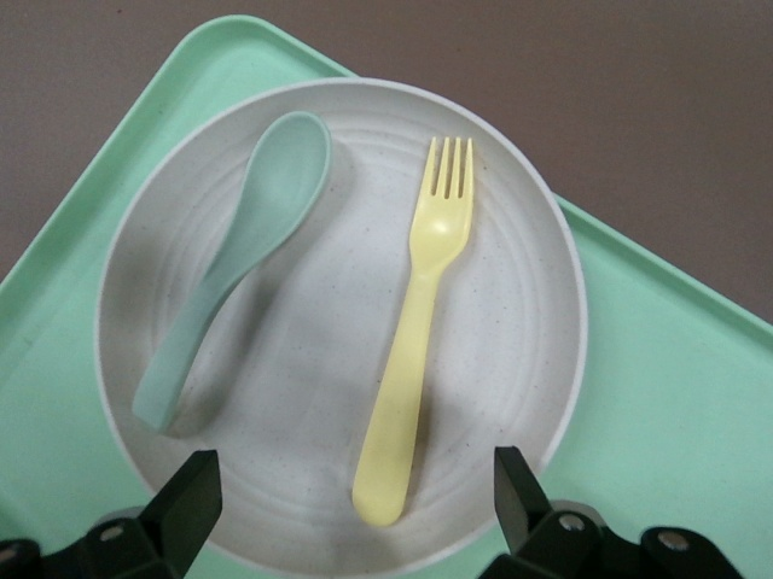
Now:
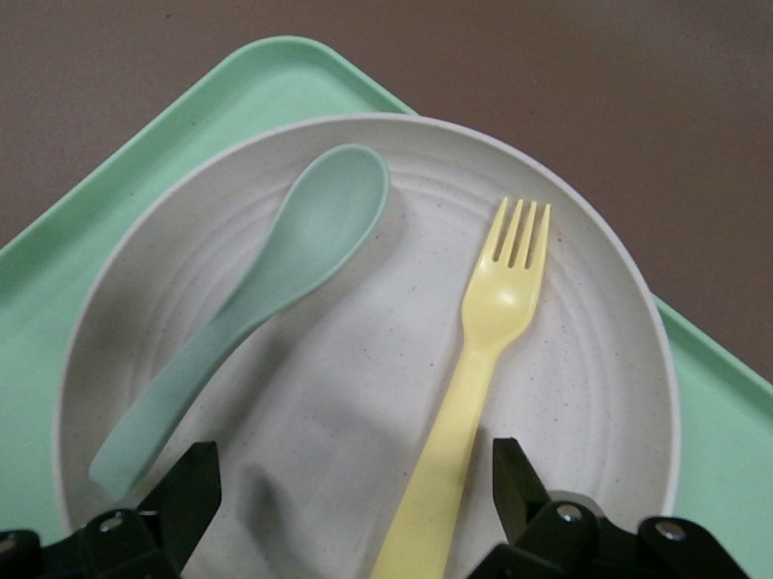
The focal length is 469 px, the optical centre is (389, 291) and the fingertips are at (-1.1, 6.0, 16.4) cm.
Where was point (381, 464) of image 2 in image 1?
[358, 376]
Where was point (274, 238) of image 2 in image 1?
[243, 204]
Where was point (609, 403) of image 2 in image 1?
[538, 301]
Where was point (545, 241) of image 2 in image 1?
[471, 172]
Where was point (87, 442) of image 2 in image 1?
[126, 389]
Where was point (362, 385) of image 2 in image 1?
[335, 316]
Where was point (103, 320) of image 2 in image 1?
[118, 294]
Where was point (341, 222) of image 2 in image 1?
[297, 182]
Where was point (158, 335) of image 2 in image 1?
[166, 300]
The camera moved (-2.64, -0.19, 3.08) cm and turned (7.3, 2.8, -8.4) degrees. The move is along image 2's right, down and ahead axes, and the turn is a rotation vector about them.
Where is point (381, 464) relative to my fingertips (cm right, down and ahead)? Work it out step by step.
Match in image 1: (358, 376)
Lens distortion: small
Corrected for the turn = (358, 376) rotated by (-7.3, -2.8, 8.4) degrees = (317, 432)
Disparity in x = 317 - 381 = -64 px
Pixels from centre = 317 - 389 = -72 px
Depth = (focal length · move right - pixels from centre · move ahead) / disparity = (469 · (-2.64) - (-72) · 3.08) / (-64) = (-1238.16 - (-221.76)) / (-64) = -1016.4 / (-64) = 15.9 cm
Right of the camera = (x - centre x) · depth / focal length = (381 - 389) · 15.9 / 469 = -0.3 cm
Down from the camera = (y - centre y) · depth / focal length = (464 - 291) · 15.9 / 469 = 5.9 cm
From the fingertips = (right, down, depth) - fingertips = (-0.3, 5.9, 15.9) - (-1.1, 6.0, 16.4) = (0.8, -0.1, -0.5) cm
Between the fingers? yes
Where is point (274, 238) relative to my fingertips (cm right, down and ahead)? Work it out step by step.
Match in image 1: (243, 204)
Lens distortion: small
Corrected for the turn = (243, 204) rotated by (-7.3, -2.8, 8.4) degrees = (230, 242)
Disparity in x = 230 - 274 = -44 px
Pixels from centre = 230 - 389 = -159 px
Depth = (focal length · move right - pixels from centre · move ahead) / disparity = (469 · (-2.64) - (-159) · 3.08) / (-44) = (-1238.16 - (-489.72)) / (-44) = -748.44 / (-44) = 17.0 cm
Right of the camera = (x - centre x) · depth / focal length = (274 - 389) · 17.0 / 469 = -4.2 cm
Down from the camera = (y - centre y) · depth / focal length = (238 - 291) · 17.0 / 469 = -1.9 cm
From the fingertips = (right, down, depth) - fingertips = (-4.2, -1.9, 17.0) - (-1.1, 6.0, 16.4) = (-3.1, -7.9, 0.6) cm
Between the fingers? no
